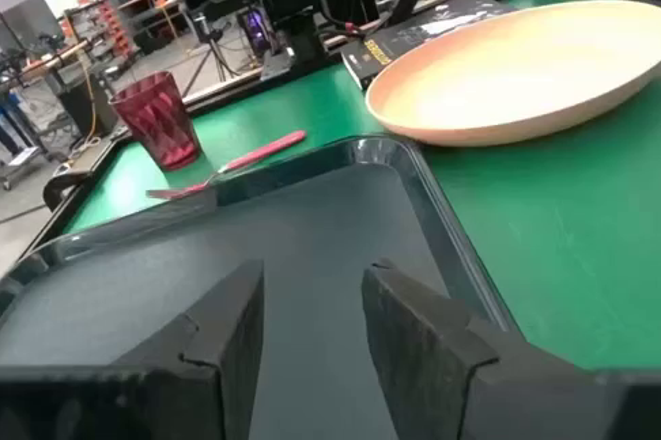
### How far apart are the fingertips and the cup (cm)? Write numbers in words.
forty-three centimetres

